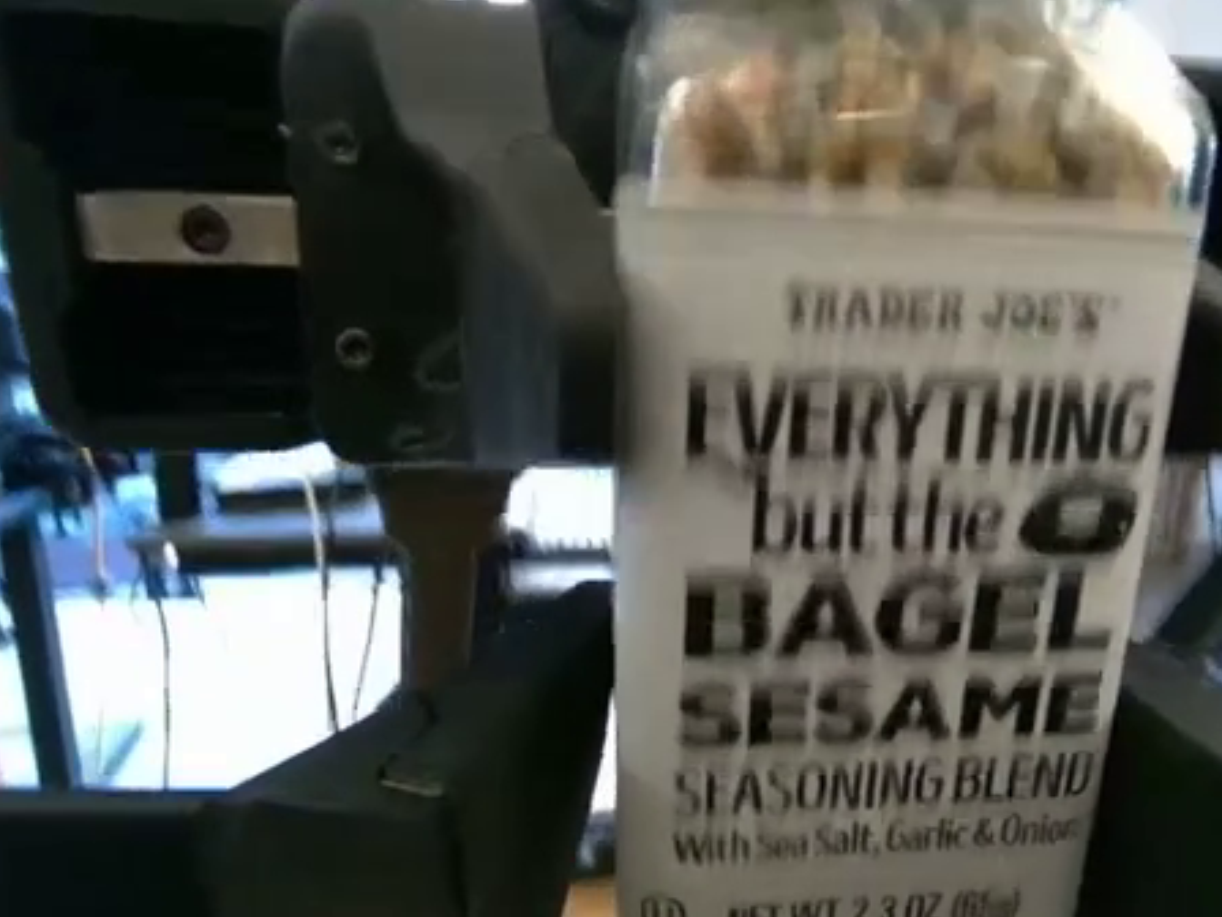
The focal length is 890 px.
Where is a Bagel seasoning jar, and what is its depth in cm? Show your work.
Location: (906, 487)
Edges: (617, 458), (1160, 458)
Size in pixels = 1160 - 617 = 543 px
Physical size ~ 4.1 cm
Depth = focal length * physical size / size in pixels = 890 * 4.1 / 543 = 6.7 cm
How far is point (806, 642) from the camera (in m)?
0.068
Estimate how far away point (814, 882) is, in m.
0.074
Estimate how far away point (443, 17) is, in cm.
10.6
